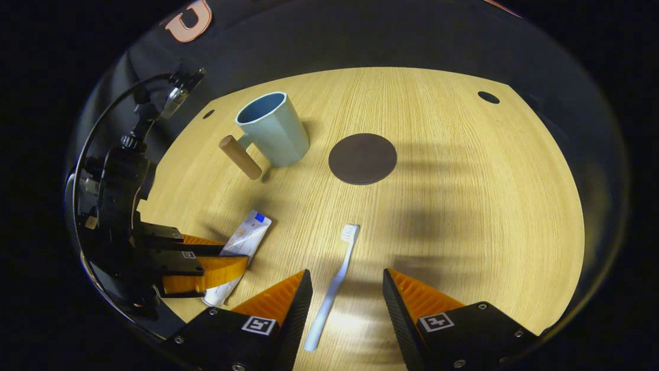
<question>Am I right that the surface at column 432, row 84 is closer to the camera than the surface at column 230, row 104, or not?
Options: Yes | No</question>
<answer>Yes</answer>
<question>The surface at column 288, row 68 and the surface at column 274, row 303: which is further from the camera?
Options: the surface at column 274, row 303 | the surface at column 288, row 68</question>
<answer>the surface at column 288, row 68</answer>
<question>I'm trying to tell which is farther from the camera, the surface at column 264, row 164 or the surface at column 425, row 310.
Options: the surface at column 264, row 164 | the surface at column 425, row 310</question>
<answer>the surface at column 264, row 164</answer>
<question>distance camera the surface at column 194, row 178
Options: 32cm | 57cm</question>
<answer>32cm</answer>
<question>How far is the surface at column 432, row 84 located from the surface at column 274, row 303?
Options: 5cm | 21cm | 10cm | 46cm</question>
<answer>46cm</answer>
